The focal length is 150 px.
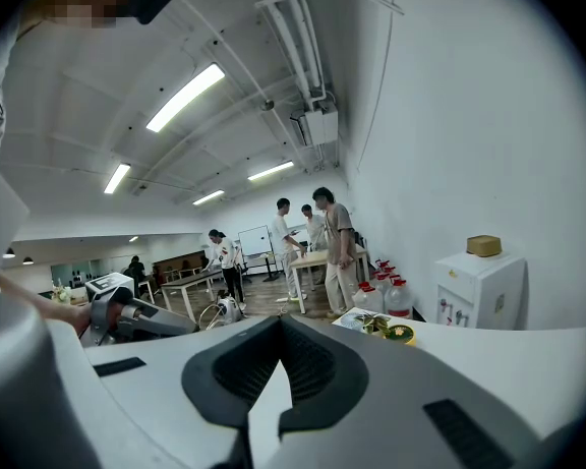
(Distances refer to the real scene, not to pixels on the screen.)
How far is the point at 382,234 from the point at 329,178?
331.1 centimetres

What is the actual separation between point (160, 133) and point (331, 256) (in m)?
3.932

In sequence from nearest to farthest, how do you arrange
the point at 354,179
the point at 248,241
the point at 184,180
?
the point at 354,179, the point at 184,180, the point at 248,241

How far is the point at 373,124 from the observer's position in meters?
1.480

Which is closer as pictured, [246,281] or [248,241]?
[246,281]

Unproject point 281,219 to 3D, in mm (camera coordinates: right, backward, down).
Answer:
(-212, -2780, -279)

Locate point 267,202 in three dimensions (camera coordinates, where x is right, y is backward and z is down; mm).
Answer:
(-955, -5588, -1177)

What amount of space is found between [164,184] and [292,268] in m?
4.429

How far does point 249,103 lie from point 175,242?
626.1 centimetres

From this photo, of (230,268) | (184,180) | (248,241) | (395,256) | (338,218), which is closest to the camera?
(338,218)

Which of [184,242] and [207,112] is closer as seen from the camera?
[207,112]

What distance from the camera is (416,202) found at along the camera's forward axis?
3.760 ft

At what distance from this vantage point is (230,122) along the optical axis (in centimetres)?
244.7

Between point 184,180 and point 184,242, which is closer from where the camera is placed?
point 184,180

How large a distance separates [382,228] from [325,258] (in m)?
1.132

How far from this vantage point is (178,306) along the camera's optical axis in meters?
3.120

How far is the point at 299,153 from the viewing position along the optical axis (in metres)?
3.903

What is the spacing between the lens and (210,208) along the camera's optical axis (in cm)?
609.6

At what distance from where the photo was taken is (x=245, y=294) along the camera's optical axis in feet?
11.627

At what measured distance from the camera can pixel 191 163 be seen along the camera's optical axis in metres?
3.468

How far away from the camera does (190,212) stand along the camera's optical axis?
559.4cm

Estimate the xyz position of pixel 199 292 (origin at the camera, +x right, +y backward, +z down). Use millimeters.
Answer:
(-3013, -4300, 1893)

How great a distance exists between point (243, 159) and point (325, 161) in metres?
2.513
